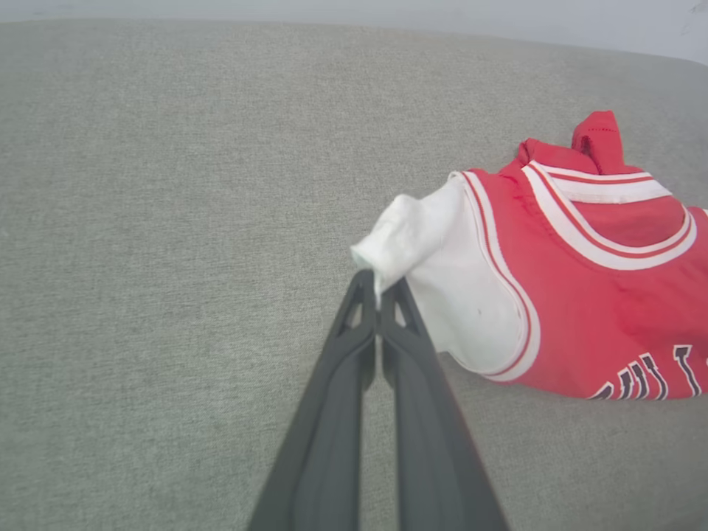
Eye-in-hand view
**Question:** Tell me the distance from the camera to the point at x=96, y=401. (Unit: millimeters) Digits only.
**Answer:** 196

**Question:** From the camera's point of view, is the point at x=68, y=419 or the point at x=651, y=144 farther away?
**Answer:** point at x=651, y=144

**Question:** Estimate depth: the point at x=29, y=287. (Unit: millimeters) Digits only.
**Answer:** 217

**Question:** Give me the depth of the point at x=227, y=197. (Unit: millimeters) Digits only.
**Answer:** 252

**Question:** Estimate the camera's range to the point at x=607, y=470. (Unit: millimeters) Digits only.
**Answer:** 206

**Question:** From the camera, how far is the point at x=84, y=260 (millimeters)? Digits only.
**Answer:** 225

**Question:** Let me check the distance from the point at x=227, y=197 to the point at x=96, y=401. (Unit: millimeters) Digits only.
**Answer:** 138

